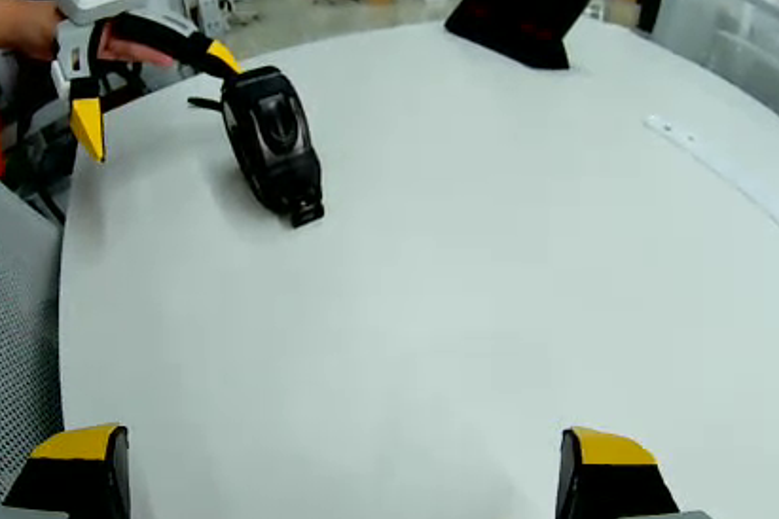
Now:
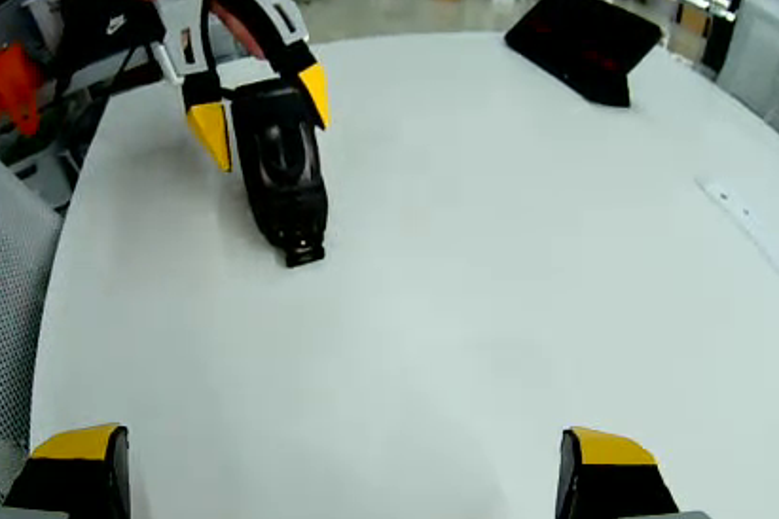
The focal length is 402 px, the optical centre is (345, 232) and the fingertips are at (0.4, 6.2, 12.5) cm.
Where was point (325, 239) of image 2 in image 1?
[323, 198]
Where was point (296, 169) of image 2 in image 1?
[291, 138]
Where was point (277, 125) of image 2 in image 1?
[273, 99]
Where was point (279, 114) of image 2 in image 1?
[268, 93]
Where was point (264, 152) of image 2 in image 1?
[262, 125]
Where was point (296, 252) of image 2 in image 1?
[300, 212]
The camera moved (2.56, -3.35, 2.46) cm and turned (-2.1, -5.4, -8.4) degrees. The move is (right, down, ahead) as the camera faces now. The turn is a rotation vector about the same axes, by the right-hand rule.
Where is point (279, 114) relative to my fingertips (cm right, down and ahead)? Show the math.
Match in image 1: (268, 93)
Lens distortion: small
Corrected for the turn = (268, 93) rotated by (2.1, 5.4, 8.4) degrees = (328, 71)
Disparity in x = 328 - 279 = 49 px
Pixels from centre = 328 - 345 = -17 px
Depth = (focal length · move right - pixels from centre · move ahead) / disparity = (402 · 2.56 - (-17) · 2.46) / 49 = (1029.12 - (-41.82)) / 49 = 1070.94 / 49 = 21.9 cm
Right of the camera ≈ -3.7 cm
Down from the camera ≈ -6.7 cm
From the fingertips = (right, down, depth) - fingertips = (-3.7, -6.7, 21.9) - (0.4, 6.2, 12.5) = (-4.1, -12.9, 9.4) cm
Is that point where the fingertips would close? no
